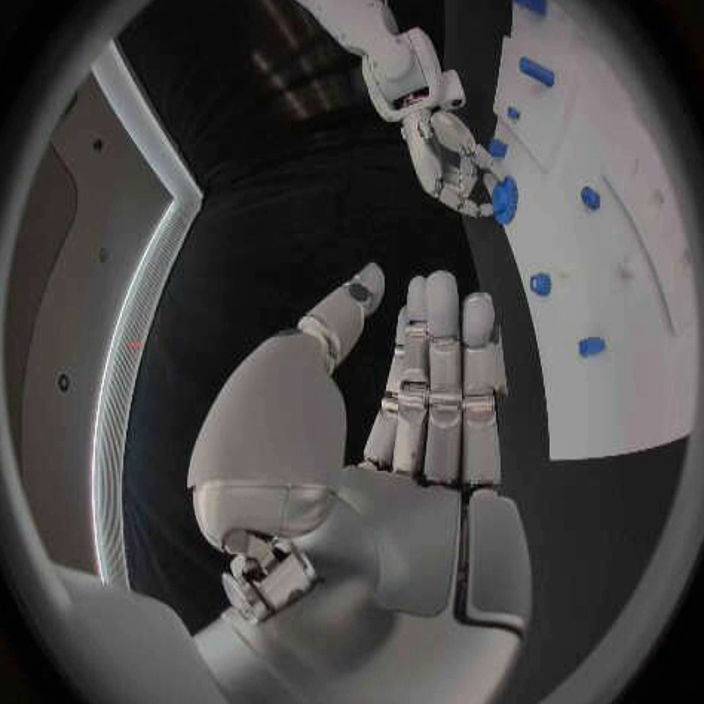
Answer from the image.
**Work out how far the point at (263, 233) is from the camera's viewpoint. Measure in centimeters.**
91.3 cm

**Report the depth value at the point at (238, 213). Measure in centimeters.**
105.4 cm

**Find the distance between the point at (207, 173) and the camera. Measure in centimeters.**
114.4 cm

